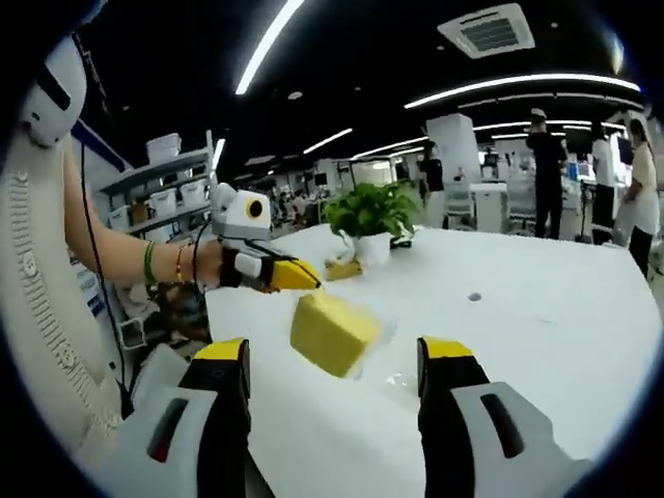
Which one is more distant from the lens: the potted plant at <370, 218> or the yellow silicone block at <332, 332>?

potted plant

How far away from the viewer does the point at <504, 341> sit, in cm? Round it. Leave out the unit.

30

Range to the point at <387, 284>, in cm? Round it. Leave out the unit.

68

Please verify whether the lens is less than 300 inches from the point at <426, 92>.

Yes

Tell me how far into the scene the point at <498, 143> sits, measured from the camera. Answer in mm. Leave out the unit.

4165

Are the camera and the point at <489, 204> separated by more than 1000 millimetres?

Yes

